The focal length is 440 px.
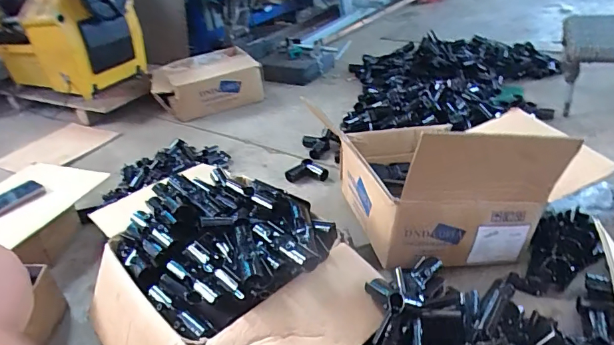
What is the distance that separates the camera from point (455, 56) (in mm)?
1587

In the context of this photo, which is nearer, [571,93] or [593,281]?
[593,281]

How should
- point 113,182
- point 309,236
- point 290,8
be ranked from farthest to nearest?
point 290,8
point 113,182
point 309,236

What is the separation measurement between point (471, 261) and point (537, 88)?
1008 mm

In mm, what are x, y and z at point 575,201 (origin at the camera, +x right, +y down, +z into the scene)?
(546, 59, 892)

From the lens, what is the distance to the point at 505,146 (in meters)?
0.664

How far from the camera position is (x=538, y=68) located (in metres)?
1.570

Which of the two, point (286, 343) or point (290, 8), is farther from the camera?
point (290, 8)

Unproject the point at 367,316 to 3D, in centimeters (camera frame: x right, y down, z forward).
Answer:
(8.3, 19.8, 60.5)

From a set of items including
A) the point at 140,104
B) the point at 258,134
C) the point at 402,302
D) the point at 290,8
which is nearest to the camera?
the point at 402,302

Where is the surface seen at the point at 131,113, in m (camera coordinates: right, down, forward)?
(-0.662, -0.222, 1.657)

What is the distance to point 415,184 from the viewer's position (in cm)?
69.5

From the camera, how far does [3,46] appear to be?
1734 mm

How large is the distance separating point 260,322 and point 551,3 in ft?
8.249

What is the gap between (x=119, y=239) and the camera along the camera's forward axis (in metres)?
0.774

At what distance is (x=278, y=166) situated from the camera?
1.211 metres

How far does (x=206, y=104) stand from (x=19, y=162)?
0.633 metres

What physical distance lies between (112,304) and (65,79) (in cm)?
122.6

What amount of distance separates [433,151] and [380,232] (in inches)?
7.58

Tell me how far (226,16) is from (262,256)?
1.582 metres

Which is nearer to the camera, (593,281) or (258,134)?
(593,281)

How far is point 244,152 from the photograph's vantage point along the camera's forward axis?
1.298 meters

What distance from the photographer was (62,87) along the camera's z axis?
1661 millimetres
